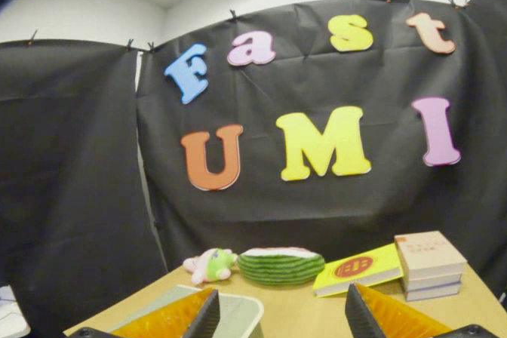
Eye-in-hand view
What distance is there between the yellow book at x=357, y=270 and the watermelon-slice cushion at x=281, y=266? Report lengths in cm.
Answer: Approximately 23.4 cm.
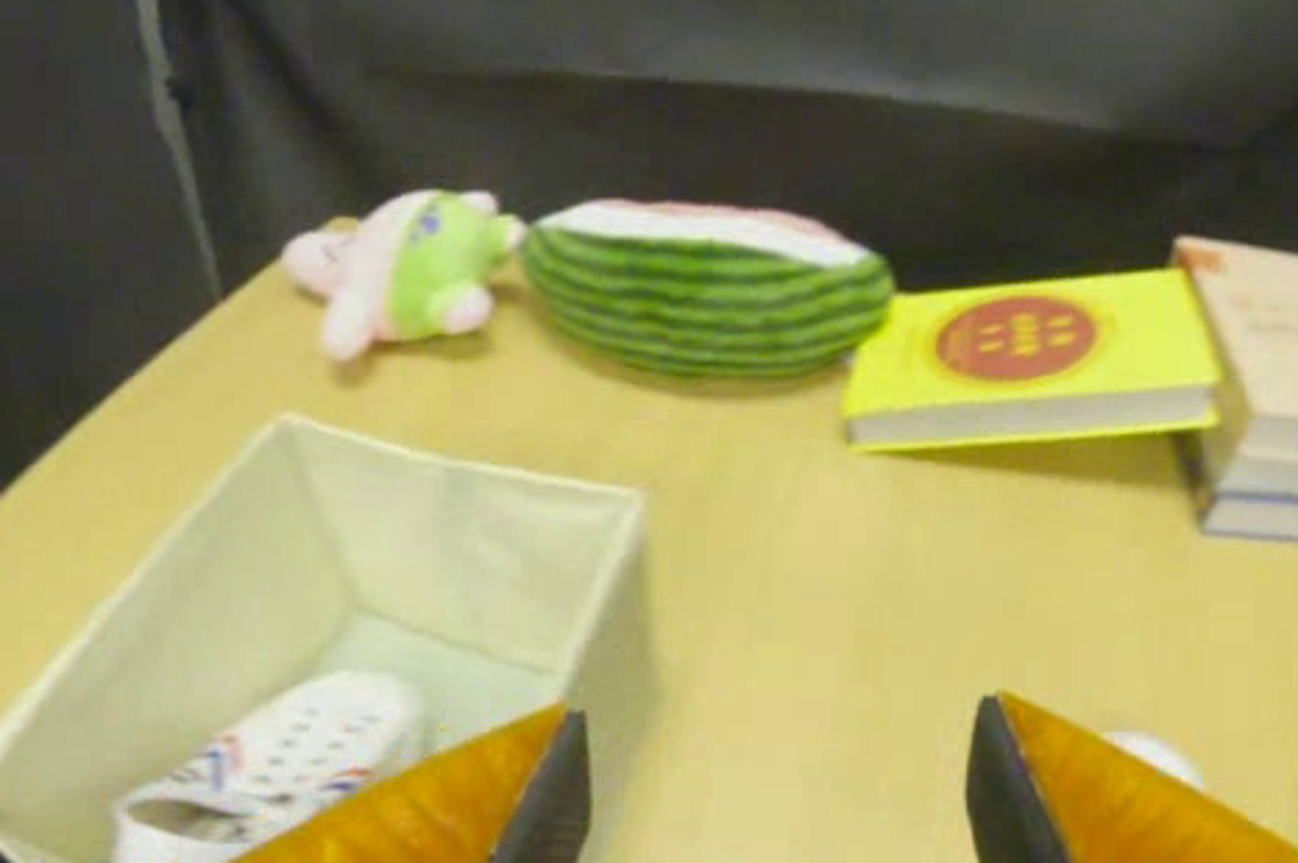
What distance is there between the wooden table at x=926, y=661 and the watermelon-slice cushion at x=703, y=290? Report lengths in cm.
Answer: Approximately 32.7 cm.
